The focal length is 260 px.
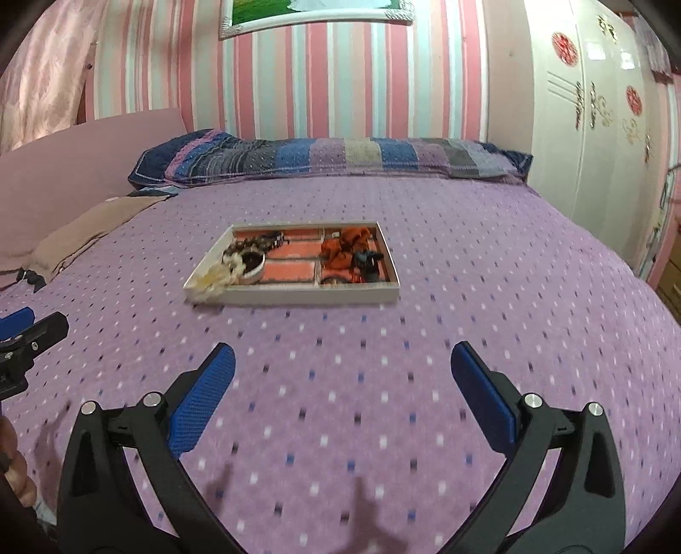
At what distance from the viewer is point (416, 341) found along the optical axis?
1.019ft

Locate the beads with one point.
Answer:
(251, 245)

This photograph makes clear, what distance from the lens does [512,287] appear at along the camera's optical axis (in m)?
0.395

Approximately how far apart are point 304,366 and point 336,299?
4.57 inches

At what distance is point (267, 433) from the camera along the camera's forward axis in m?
0.208

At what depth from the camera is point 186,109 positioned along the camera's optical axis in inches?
60.14

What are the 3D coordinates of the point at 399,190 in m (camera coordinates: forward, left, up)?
(0.910, -0.219, 0.292)

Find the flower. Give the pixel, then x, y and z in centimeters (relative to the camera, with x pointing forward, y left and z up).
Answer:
(213, 279), at (35.6, 18.5, -1.3)

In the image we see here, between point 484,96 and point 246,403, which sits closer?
point 246,403

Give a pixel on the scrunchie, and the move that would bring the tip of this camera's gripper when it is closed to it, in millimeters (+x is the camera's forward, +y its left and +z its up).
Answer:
[347,247], offset (346, -14, 79)

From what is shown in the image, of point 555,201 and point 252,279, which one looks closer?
point 252,279

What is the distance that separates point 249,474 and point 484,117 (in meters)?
2.090

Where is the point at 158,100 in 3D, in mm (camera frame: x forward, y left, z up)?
(1313, 1365, 1288)

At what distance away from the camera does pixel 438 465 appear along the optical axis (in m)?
0.173

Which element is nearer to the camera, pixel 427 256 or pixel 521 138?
pixel 427 256

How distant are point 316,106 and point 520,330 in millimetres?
1756

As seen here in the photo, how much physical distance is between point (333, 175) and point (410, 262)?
2.516 ft

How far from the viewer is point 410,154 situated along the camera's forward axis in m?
1.104

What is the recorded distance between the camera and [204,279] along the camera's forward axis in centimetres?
36.0

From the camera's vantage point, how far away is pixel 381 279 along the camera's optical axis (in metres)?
0.432
